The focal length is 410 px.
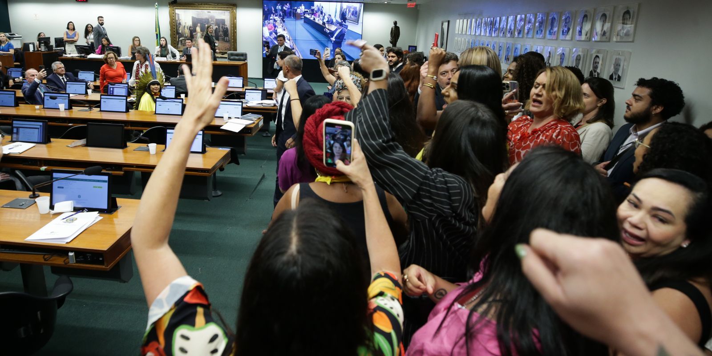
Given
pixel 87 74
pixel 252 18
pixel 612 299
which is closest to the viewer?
pixel 612 299

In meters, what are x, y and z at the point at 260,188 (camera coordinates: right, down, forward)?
(-1.28, 0.13, 5.47)

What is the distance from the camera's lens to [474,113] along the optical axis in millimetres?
1440

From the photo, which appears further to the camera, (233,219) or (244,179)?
(244,179)

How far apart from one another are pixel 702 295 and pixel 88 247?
287cm

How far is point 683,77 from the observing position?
10.4 feet

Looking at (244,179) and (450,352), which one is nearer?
(450,352)

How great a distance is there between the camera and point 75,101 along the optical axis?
714 cm

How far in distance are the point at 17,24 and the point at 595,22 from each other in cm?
1867

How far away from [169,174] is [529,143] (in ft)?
6.93

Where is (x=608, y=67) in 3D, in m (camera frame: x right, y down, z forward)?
(2.59, -1.13, 4.22)

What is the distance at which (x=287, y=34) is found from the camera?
14953 millimetres

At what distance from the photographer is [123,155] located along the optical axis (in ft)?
14.3

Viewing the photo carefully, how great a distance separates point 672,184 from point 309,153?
3.98 ft

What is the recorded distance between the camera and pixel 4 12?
14.6m

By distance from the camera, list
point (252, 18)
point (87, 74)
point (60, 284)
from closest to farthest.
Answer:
point (60, 284) → point (87, 74) → point (252, 18)

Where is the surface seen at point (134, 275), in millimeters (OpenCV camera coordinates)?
(-1850, 813, 3426)

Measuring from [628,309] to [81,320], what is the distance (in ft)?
11.3

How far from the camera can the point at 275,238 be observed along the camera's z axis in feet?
2.43

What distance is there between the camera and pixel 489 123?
4.70 ft

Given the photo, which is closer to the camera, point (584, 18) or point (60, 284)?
point (60, 284)

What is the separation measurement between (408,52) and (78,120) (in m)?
6.40

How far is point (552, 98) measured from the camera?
7.98ft
